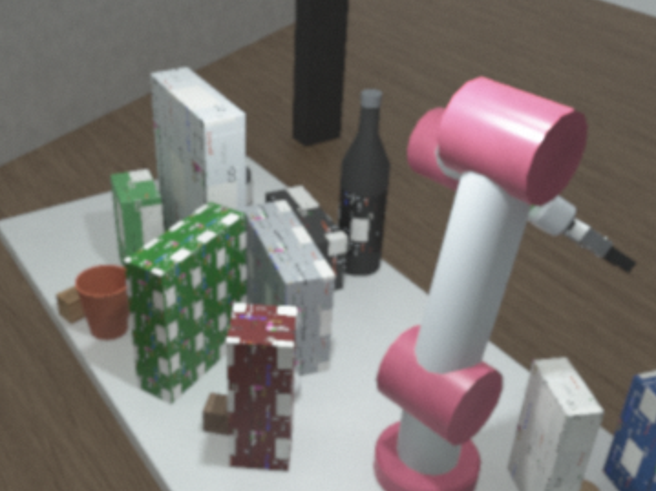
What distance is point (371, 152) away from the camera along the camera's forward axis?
1.265 metres

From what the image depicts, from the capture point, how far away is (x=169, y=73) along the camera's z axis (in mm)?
1230

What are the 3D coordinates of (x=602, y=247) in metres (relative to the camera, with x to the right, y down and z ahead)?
(0.358, 0.003, 1.133)

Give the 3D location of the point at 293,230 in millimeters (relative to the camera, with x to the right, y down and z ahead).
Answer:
(-50, -20, 1169)

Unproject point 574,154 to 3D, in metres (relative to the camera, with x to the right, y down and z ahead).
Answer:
(0.232, -0.086, 0.816)

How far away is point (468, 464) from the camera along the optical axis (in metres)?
0.988

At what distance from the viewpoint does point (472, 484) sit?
972 millimetres

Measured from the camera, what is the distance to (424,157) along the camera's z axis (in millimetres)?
1127

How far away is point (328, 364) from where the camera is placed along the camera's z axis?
3.806 ft

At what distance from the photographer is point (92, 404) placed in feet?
7.700

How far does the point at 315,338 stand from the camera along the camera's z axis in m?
1.127

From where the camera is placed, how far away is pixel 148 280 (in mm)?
996
